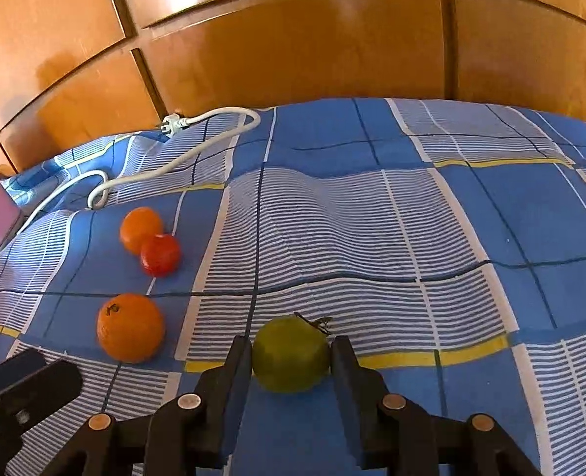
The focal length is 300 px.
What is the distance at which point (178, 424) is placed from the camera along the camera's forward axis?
62mm

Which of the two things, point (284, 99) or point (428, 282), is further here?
point (284, 99)

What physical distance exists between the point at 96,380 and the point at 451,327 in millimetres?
197

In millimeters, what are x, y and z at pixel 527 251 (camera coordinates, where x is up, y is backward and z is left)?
(-5, -144, -144)

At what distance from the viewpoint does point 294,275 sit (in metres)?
0.161

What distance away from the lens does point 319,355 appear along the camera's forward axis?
11.1cm

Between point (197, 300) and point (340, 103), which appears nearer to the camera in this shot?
point (197, 300)

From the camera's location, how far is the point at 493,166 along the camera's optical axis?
206 mm

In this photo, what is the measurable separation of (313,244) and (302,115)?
0.190m

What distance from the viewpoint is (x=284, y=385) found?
0.362 ft

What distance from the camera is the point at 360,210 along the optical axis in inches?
7.77

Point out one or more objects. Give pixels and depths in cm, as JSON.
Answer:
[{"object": "green fruit", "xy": [291, 354], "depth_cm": 10.9}, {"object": "large orange", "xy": [130, 327], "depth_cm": 13.1}, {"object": "smaller orange", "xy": [141, 229], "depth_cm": 19.8}, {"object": "red tomato", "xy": [161, 255], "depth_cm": 18.3}, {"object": "blue checked cloth", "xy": [445, 240], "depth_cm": 16.4}]

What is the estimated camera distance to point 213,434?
0.064 metres

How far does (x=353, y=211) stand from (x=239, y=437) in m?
0.150

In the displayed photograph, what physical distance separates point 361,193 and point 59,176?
479 mm

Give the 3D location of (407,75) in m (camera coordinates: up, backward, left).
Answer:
(0.207, -0.322, -0.142)

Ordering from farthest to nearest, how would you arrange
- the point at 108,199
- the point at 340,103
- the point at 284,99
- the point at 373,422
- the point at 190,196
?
the point at 284,99 > the point at 340,103 > the point at 108,199 > the point at 190,196 > the point at 373,422

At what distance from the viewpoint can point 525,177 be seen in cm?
19.0
